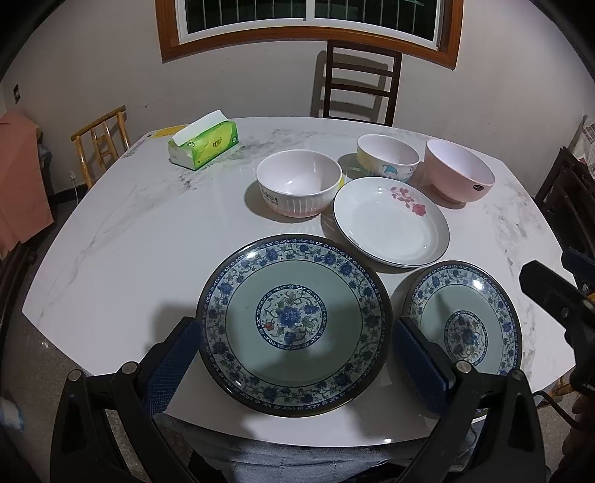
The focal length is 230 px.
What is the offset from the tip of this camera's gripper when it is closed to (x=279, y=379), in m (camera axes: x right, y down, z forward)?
(-0.015, 0.082, 0.058)

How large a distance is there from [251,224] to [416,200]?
0.26 metres

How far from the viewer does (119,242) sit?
0.30 m

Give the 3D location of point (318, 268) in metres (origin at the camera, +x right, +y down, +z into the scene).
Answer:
(0.025, 0.017, 0.260)

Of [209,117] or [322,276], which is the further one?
[209,117]

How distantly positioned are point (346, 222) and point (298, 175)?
11.0cm

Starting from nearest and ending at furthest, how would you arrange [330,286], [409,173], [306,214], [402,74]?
1. [330,286]
2. [306,214]
3. [409,173]
4. [402,74]

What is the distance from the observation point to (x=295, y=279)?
0.25 metres

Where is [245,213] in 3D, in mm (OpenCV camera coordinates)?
(-75, -58, 329)

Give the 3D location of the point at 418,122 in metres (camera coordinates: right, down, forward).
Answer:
(0.689, -0.737, 1.005)

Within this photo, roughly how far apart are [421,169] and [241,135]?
1.411 ft

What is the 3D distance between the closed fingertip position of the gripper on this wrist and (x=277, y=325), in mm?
101

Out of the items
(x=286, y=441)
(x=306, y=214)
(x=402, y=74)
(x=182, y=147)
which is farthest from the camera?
(x=402, y=74)

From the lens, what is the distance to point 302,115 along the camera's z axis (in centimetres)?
105.7

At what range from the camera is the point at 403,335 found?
0.278 ft

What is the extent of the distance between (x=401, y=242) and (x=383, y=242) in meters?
0.03

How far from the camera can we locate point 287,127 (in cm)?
53.0

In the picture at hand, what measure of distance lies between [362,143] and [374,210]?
5.41 inches

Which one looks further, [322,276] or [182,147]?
[182,147]

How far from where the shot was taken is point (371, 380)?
6.73 inches

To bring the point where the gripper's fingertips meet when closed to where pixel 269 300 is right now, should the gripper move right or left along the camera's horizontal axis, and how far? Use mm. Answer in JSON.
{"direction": "left", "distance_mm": 29}

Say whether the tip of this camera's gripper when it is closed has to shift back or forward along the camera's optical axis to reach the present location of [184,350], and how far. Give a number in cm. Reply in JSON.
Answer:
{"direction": "back", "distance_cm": 5.0}

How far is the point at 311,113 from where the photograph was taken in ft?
3.44

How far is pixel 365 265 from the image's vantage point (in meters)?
0.25

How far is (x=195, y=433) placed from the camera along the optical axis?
0.16 m

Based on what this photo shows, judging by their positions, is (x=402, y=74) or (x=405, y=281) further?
(x=402, y=74)

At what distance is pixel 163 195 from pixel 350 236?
0.34 meters
